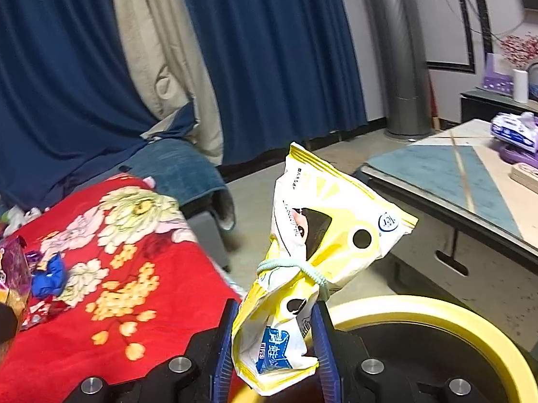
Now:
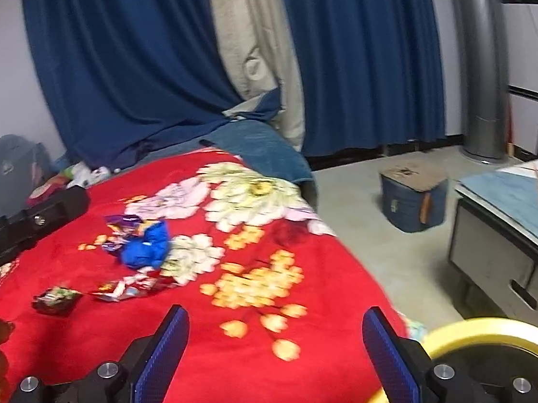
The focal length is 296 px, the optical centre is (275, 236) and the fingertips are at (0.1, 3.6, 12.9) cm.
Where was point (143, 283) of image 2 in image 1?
[42, 310]
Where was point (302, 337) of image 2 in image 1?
[149, 339]
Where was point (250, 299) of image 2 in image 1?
[116, 310]
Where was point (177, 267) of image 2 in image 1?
[72, 292]
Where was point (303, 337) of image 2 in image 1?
[150, 339]
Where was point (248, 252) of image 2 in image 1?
[124, 269]
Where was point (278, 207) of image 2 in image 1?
[152, 223]
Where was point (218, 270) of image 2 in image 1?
[99, 289]
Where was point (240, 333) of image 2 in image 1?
[103, 341]
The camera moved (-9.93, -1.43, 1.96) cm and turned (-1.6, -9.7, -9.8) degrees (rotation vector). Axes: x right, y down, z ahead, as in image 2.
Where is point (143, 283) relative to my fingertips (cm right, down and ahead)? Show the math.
Match in image 1: (42, 310)
Lens distortion: too large to triangulate
Depth ≈ 29.1 cm
Right of the camera ≈ -14.2 cm
Down from the camera ≈ 5.0 cm
Offset = (right, down, depth) - fingertips = (-14.2, 5.0, 29.1) - (0.1, 3.6, 12.9) = (-14.3, 1.4, 16.2) cm
Would the fingertips close on that exact spot? no
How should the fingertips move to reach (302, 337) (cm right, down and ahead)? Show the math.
Match in image 1: (149, 339)
Lens distortion: too large to triangulate
Depth ≈ 21.6 cm
Right of the camera ≈ 2.1 cm
Down from the camera ≈ 7.7 cm
Offset = (right, down, depth) - fingertips = (2.1, 7.7, 21.6) - (0.1, 3.6, 12.9) = (2.0, 4.1, 8.7) cm
Would the fingertips close on that exact spot? no
